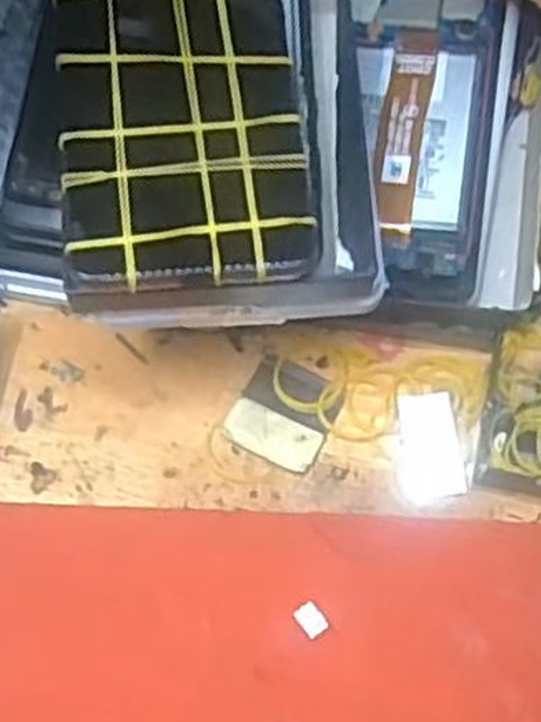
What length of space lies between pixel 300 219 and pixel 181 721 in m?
0.166

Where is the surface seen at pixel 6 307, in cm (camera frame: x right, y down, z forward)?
(-10.3, -2.0, 37.3)

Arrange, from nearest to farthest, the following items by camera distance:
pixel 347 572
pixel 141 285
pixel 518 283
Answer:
pixel 141 285
pixel 347 572
pixel 518 283

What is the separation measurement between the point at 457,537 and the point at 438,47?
191mm

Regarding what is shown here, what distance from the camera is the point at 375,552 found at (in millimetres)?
325

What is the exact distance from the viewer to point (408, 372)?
359 millimetres

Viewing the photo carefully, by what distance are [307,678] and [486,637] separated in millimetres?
63

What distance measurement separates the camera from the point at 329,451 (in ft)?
1.138

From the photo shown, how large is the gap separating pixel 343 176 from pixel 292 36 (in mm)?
52

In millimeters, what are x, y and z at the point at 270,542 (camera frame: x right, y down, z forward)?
(0, 64, 325)

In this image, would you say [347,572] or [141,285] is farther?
[347,572]

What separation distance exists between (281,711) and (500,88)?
250 millimetres

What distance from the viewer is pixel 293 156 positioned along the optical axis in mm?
306

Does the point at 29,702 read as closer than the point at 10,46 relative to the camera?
Yes

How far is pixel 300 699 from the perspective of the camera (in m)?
0.302

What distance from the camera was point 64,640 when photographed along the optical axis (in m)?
0.306

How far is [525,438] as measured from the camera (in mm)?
341

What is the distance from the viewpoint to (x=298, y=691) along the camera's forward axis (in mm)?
303

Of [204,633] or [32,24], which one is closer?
[204,633]

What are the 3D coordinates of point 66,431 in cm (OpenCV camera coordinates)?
(-7.6, 2.7, 35.1)

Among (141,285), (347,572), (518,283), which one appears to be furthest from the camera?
(518,283)

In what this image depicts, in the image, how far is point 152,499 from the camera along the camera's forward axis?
1.114 feet

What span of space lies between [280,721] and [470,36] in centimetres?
26.9
